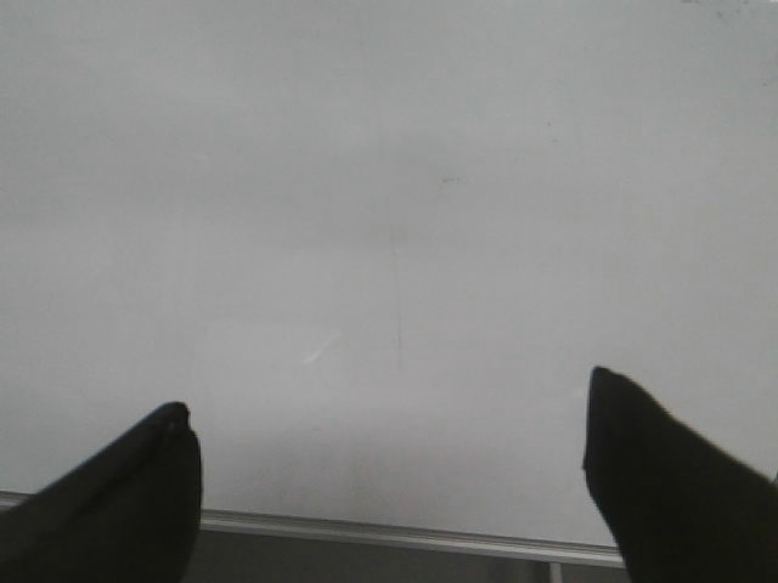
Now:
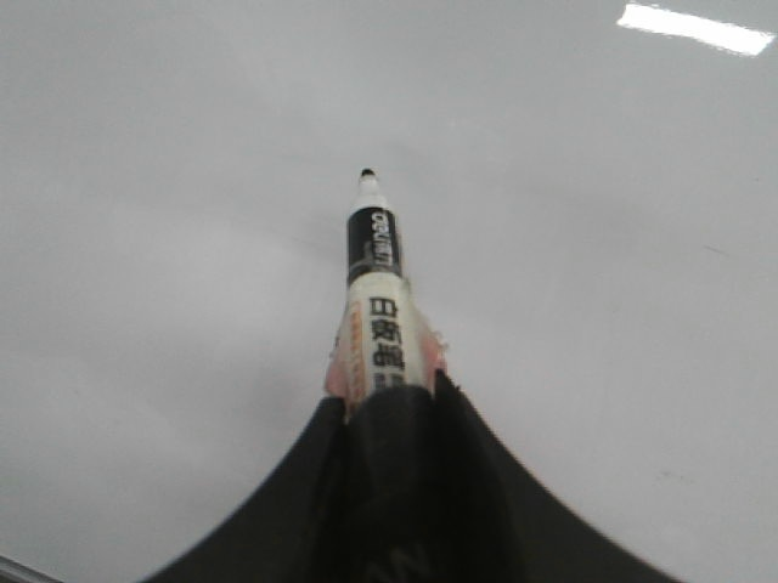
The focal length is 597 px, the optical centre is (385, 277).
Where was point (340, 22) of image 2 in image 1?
out of view
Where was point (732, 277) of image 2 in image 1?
out of view
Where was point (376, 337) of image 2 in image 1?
out of view
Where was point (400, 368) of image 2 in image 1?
out of view
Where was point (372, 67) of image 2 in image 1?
out of view
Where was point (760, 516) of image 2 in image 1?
[528, 193]
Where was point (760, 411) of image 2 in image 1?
[496, 92]
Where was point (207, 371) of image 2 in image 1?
[36, 205]
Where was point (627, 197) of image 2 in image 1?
out of view
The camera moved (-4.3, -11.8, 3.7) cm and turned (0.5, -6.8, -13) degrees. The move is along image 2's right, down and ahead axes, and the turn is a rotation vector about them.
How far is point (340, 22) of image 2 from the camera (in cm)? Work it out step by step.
In image 1: out of view, so can't triangulate
Estimated depth ≈ 22.4 cm
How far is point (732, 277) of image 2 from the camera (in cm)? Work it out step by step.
In image 1: out of view, so can't triangulate
Estimated depth ≈ 21.8 cm
